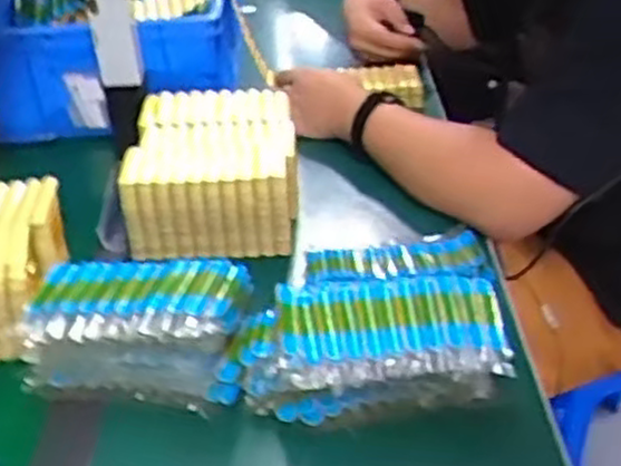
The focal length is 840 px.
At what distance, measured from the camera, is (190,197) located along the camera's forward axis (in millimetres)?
803

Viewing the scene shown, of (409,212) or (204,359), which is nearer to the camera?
(204,359)

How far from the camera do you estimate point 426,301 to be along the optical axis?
658mm

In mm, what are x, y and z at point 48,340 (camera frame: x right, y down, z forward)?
(-200, 82, 648)

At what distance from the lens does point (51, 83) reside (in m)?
1.028

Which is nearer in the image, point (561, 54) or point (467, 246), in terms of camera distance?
point (467, 246)

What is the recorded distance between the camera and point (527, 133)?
828 mm

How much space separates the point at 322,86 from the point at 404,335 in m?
0.506

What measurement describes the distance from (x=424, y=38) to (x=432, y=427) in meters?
0.698

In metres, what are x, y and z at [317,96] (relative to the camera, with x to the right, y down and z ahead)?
(0.008, -0.169, 1.046)

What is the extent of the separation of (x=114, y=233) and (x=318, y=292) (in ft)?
1.079

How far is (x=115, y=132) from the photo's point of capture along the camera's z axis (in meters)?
1.037

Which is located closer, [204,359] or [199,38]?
[204,359]

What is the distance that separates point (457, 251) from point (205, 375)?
276mm

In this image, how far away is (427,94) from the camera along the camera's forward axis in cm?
116.2

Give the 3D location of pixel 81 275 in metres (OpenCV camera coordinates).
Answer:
(-0.189, 0.035, 0.702)

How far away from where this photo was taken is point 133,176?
0.799 metres

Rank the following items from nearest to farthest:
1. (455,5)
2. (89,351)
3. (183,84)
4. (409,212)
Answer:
(89,351) < (409,212) < (183,84) < (455,5)

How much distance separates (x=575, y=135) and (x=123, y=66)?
0.487 metres

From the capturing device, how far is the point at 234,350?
2.199 ft

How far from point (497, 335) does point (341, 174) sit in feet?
1.235

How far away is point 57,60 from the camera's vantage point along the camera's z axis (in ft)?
3.291

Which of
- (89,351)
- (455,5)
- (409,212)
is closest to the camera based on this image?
(89,351)
